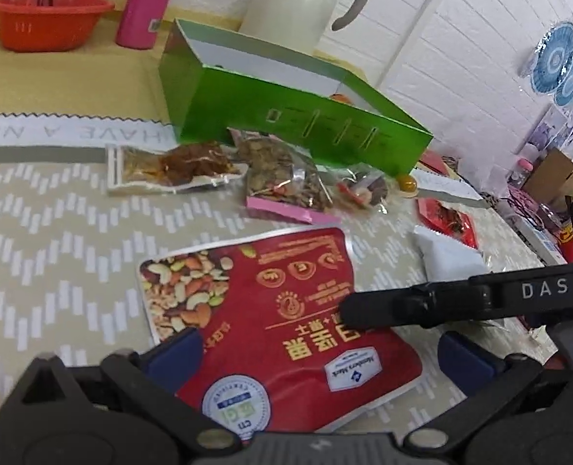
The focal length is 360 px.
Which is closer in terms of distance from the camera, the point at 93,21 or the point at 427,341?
the point at 427,341

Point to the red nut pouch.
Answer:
(272,325)

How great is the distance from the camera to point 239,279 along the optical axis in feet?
0.605

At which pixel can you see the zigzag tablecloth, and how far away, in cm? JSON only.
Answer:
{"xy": [21, 234], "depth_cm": 15.6}

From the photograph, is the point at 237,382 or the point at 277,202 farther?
the point at 277,202

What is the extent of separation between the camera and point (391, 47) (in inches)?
28.45

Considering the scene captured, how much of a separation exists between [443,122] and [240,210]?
919mm

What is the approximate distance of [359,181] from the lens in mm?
308

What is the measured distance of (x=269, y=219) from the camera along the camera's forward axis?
254 mm

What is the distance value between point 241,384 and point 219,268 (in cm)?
6.4

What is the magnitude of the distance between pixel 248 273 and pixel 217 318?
0.104 ft

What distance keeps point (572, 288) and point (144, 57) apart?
511mm

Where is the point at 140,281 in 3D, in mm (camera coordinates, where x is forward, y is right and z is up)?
(170, -73, -24)

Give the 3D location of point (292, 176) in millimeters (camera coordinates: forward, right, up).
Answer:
(255, 4, 39)

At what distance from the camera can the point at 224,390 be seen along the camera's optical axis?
0.142 metres

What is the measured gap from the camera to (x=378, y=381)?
0.165m

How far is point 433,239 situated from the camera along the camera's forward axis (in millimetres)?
299

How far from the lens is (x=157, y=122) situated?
0.298 meters

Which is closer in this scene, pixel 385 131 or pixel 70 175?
pixel 70 175

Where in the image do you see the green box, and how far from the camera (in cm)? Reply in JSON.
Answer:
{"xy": [272, 117], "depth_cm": 29.8}
